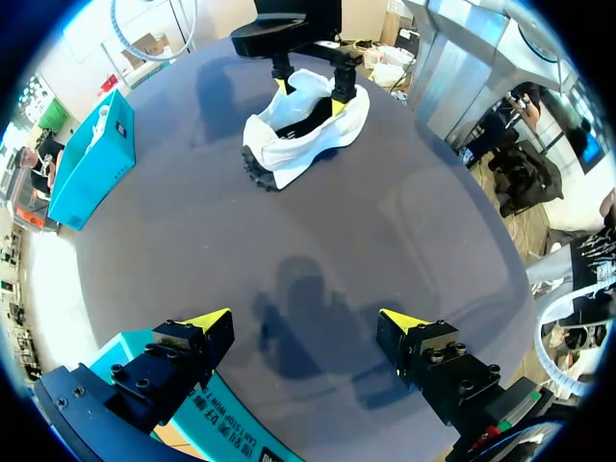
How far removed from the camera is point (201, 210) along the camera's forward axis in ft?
1.03

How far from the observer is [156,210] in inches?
12.47

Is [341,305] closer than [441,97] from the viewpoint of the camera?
Yes

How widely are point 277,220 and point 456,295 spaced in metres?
0.33

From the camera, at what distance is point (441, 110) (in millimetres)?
516

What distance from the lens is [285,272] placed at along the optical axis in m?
0.29

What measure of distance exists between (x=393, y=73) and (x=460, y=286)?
2.10 meters

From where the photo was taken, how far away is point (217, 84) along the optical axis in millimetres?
425

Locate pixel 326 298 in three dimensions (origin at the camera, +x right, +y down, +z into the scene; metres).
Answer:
(0.029, 0.089, 0.277)

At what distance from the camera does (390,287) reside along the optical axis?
0.922 feet

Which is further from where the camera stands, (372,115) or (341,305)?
(372,115)

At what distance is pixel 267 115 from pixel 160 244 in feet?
0.94

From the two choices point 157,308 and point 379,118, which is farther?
point 379,118

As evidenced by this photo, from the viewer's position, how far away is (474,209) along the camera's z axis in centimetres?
31.7

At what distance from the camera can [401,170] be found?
0.34 m

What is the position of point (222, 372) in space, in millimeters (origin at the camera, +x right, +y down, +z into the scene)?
(-129, 210, 244)

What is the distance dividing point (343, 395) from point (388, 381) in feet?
0.24

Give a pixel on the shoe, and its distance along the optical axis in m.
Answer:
(304, 129), 0.313 m
